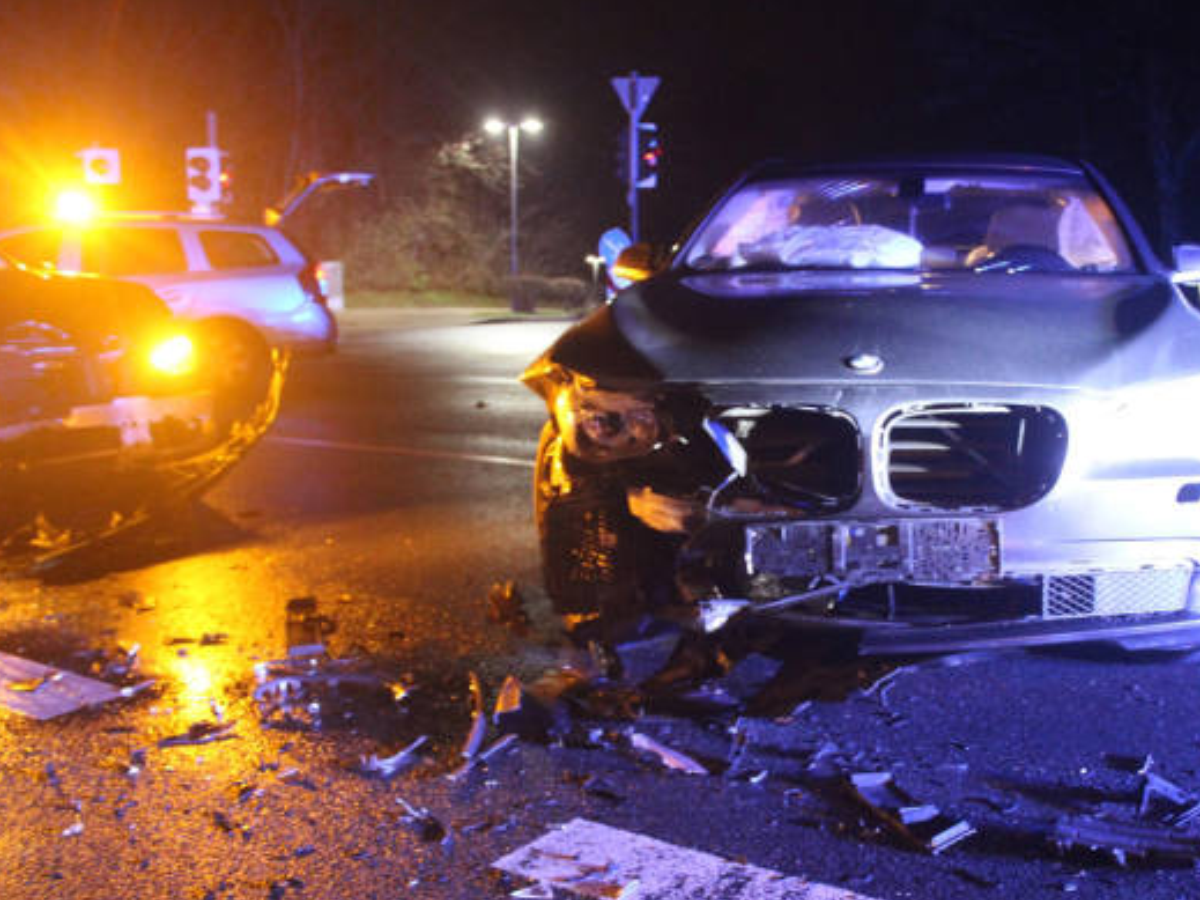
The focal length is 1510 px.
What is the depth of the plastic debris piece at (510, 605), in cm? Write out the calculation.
Edges: (511, 579), (511, 630)
Actual size ≈ 18.2 cm
Size in the image = 630 - 579 = 51 px
Distance = focal length × actual size / size in the image = 1510 × 18.2 / 51 = 538.9 cm
